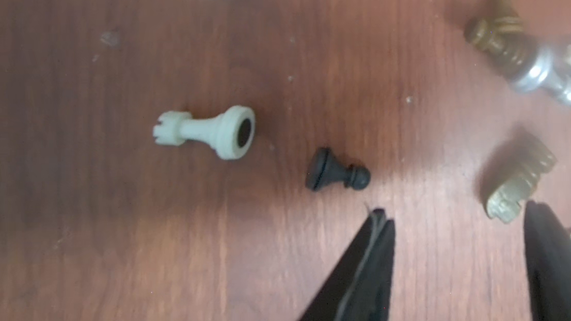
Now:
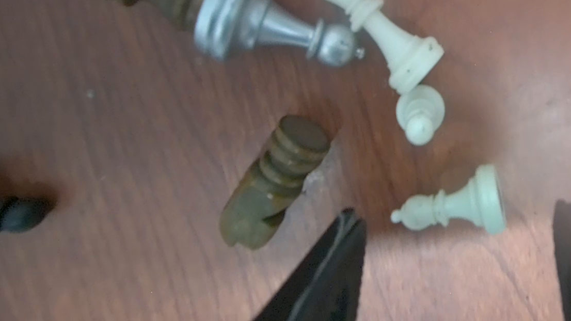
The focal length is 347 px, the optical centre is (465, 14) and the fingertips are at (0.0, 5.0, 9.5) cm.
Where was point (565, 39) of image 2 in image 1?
out of view
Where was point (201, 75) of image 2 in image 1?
[476, 97]
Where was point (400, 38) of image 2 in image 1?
out of view
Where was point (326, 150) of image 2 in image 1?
[557, 159]
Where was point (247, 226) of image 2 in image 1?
[505, 206]
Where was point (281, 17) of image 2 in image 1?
[553, 71]
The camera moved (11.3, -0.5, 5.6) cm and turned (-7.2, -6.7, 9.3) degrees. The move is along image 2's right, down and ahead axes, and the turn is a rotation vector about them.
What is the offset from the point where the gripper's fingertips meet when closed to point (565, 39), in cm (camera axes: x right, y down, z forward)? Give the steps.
Same point in image 1: out of view, so can't triangulate
Depth ≈ 12.7 cm
Right of the camera = (x - centre x) · depth / focal length = (565 - 465) · 12.7 / 347 = 3.7 cm
Down from the camera = (y - centre y) · depth / focal length = (39 - 14) · 12.7 / 347 = 0.9 cm
Offset = (right, down, depth) - fingertips = (3.7, 0.9, 12.7) - (0.0, 5.0, 9.5) = (3.7, -4.1, 3.2) cm
Between the fingers? no
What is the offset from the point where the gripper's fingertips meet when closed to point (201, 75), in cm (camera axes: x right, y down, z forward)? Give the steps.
Same point in image 1: (476, 97)
Lens distortion: small
Corrected for the turn = (476, 97) rotated by (7.2, 6.7, -9.3) degrees = (526, 47)
Shift in x = 526 - 201 = 325 px
Pixels from centre = 526 - 465 = 61 px
Depth = (focal length · move right - pixels from centre · move ahead) / shift = (347 · 11.3 - 61 · 5.6) / 325 = (3921.1 - 341.6) / 325 = 3579.5 / 325 = 11.0 cm
Right of the camera = (x - centre x) · depth / focal length = (201 - 465) · 11.0 / 347 = -8.4 cm
Down from the camera = (y - centre y) · depth / focal length = (75 - 14) · 11.0 / 347 = 1.9 cm
Offset = (right, down, depth) - fingertips = (-8.4, 1.9, 11.0) - (0.0, 5.0, 9.5) = (-8.4, -3.1, 1.5) cm
Between the fingers? no
